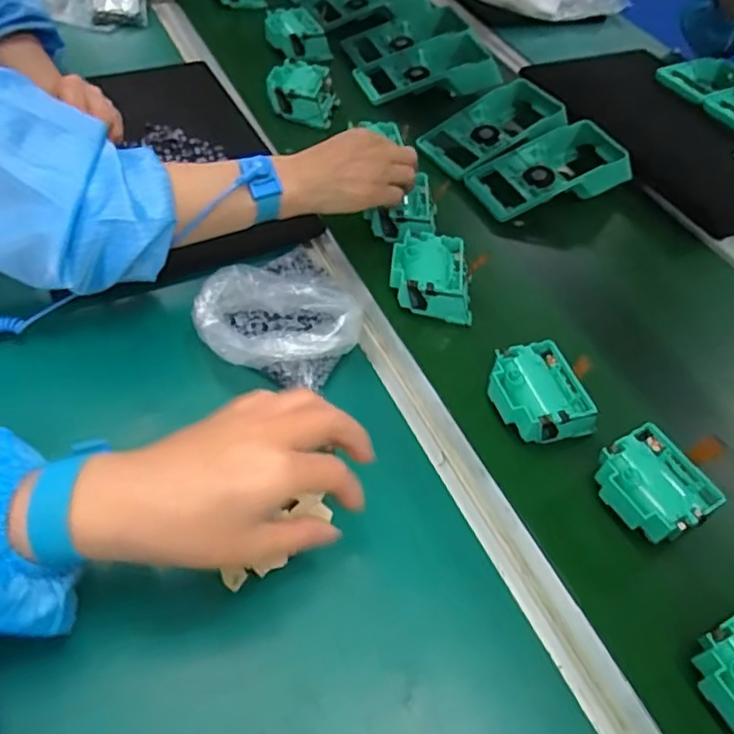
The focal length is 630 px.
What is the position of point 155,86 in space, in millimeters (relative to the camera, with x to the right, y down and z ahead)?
(-255, -338, 754)

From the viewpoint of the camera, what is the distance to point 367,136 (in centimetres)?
55.6

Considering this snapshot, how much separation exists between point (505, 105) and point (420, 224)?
0.31 metres

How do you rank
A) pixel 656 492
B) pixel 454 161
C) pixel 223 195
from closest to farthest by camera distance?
1. pixel 656 492
2. pixel 223 195
3. pixel 454 161

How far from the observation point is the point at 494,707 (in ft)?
1.24

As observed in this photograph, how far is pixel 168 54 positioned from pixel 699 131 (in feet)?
2.37

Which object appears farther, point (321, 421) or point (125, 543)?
point (321, 421)

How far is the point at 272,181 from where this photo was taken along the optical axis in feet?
1.67

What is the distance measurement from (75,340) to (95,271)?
87 millimetres

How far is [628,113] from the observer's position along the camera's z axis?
82.8cm

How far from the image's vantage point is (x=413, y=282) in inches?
21.50

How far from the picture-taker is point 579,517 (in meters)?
0.47

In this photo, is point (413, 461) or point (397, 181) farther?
point (397, 181)

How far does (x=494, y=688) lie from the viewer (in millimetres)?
386

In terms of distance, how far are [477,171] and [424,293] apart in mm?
249

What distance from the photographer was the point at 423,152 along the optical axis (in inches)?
29.45

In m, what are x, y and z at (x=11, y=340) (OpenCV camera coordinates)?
(-0.284, -0.021, 0.499)

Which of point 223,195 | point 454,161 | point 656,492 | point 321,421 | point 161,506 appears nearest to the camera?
point 161,506

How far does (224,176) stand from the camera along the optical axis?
49.6 centimetres

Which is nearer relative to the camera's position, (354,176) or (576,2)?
(354,176)

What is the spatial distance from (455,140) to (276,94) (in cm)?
22.0

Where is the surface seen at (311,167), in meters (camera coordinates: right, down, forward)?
(-0.048, -0.172, 0.541)

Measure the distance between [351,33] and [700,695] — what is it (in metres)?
0.92
